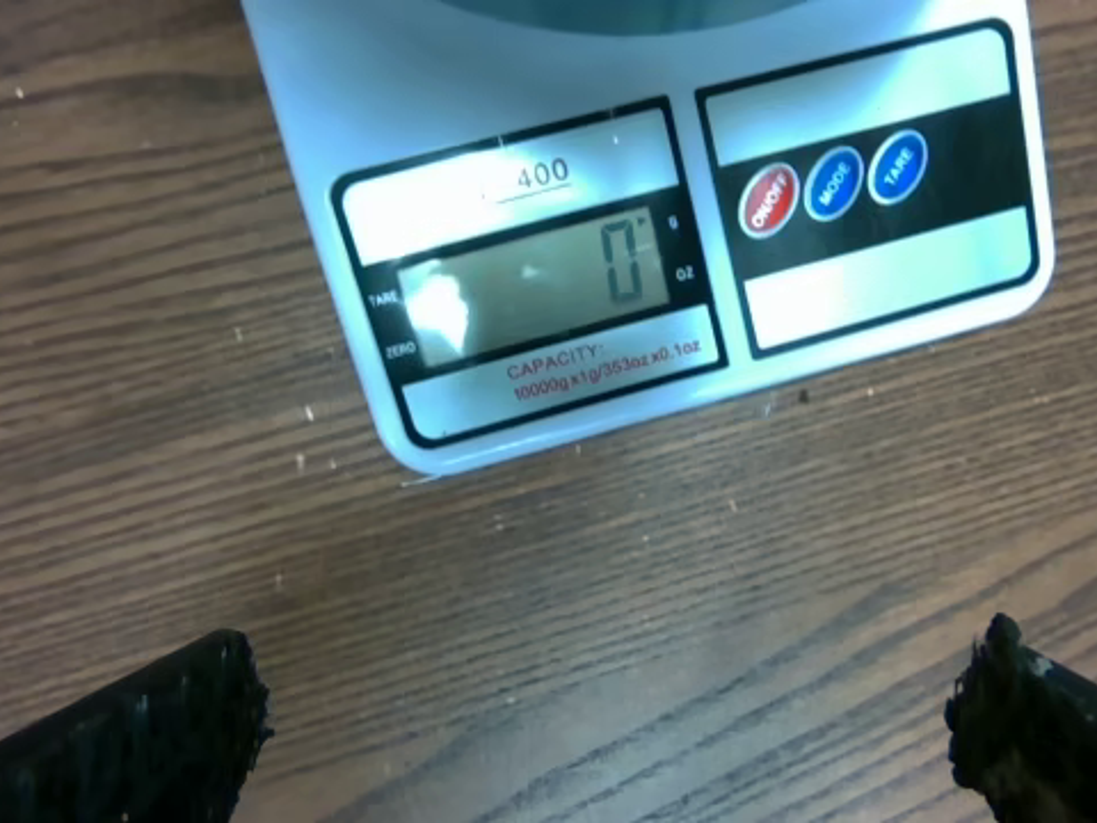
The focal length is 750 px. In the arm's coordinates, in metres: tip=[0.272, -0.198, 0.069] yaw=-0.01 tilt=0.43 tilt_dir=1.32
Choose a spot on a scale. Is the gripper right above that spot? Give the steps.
Scale: pixel (666, 202)
Where the gripper would land: (585, 546)
Offset right in the image ≈ 0.014 m
Offset up in the image ≈ 0.074 m
Image right, in the arm's axes = (cos(yaw), sin(yaw)) = (cos(-0.01), sin(-0.01)) = (1.000, -0.010)
Image up, in the arm's axes = (-sin(yaw), cos(yaw)) = (0.010, 1.000)
Move = offset right · image right + offset up · image up = 0.014 · (1.000, -0.010) + 0.074 · (0.010, 1.000) = (0.015, 0.074) m
New position = tip + move = (0.272, -0.198) + (0.015, 0.074) = (0.287, -0.124) m
Length of the move = √(0.015² + 0.074²) = 0.076 m
Lined up (within 0.02 m)? 0.076 ≥ 0.02, so no
